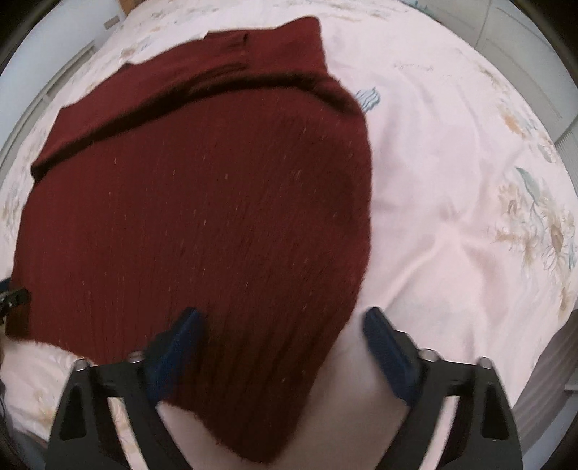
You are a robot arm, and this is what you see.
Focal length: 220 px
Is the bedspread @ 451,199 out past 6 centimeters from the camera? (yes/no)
yes
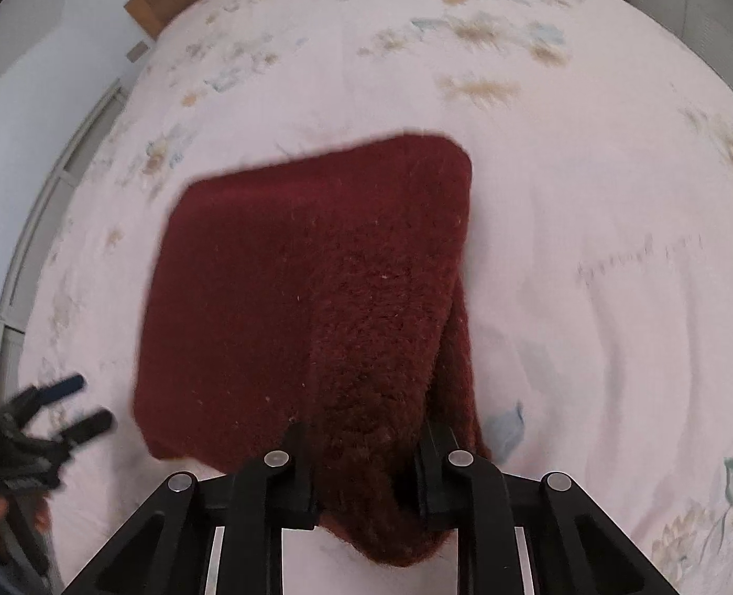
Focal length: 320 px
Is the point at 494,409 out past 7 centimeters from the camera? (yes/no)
yes
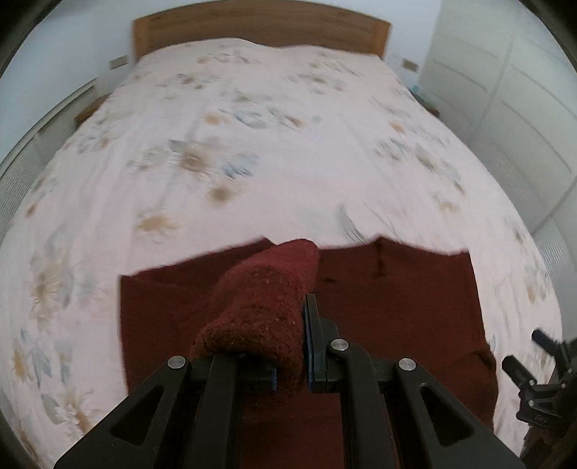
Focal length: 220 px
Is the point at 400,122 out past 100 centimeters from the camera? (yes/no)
no
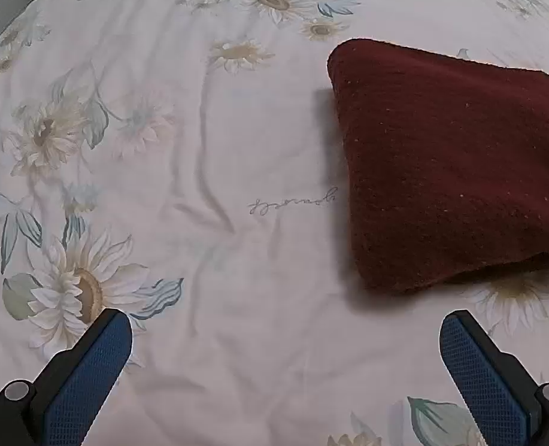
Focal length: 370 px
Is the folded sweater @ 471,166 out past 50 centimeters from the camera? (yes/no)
no
